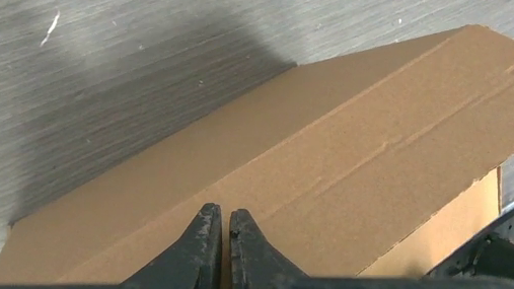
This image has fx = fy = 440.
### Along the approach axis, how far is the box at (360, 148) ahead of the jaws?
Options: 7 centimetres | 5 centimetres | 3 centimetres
3 centimetres

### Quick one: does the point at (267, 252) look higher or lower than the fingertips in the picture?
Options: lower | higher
lower

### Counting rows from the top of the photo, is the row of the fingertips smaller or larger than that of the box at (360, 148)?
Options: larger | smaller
larger

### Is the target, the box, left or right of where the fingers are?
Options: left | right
right

